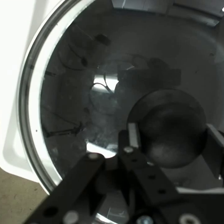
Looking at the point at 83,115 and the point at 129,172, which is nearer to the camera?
the point at 129,172

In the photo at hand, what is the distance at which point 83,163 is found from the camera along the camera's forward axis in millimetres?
115

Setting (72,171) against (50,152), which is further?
(50,152)

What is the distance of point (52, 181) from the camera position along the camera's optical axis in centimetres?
21.4

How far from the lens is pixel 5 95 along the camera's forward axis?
34.1 cm

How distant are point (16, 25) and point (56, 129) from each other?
0.590 feet

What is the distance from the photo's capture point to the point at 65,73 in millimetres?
215

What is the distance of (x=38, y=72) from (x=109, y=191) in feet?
0.439

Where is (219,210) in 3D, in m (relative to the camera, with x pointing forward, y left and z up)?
(0.085, -0.041, -0.038)

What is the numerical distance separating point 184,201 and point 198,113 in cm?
8.6

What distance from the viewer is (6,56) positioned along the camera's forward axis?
0.328 metres

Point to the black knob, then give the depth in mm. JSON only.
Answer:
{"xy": [176, 149], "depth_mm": 151}

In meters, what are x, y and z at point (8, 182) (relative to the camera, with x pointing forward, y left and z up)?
(1.227, 0.535, -0.369)

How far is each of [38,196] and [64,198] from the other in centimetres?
125.8

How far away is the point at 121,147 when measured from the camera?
5.30 inches

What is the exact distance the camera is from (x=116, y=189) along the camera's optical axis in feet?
0.398

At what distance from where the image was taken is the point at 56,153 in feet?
0.713

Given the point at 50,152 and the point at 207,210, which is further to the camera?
the point at 50,152
